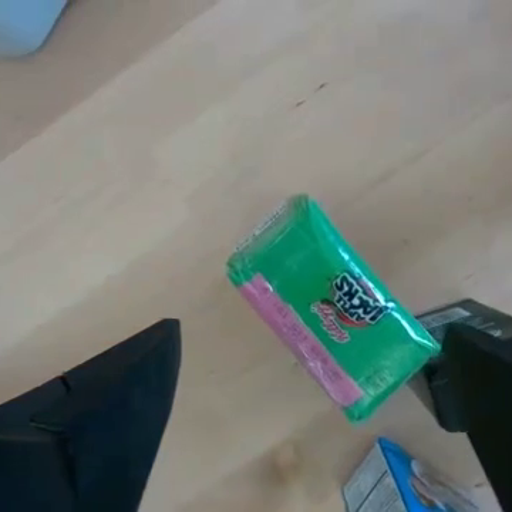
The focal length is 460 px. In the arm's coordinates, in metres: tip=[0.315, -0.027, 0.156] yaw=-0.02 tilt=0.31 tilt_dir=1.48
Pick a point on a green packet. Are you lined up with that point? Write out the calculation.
Green packet: at (359, 342)
Going straight down, the gripper lands at: (296, 315)
Offset right in the picture ~ 0.020 m
Offset up in the picture ~ -0.009 m
Picture right, in the arm's axes = (cos(yaw), sin(yaw)) = (cos(-0.02), sin(-0.02)) = (1.000, -0.020)
Picture up, in the arm's axes = (-sin(yaw), cos(yaw)) = (0.020, 1.000)
Move = offset right * picture right + offset up * picture up = 0.020 * (1.000, -0.020) + (-0.009) * (0.020, 1.000) = (0.020, -0.009) m
New position = tip + move = (0.315, -0.027) + (0.020, -0.009) = (0.335, -0.036) m
Length of the move = sqrt(0.020**2 + (-0.009)**2) = 0.022 m
Lined up (within 0.02 m)? 0.022 >= 0.02, so no
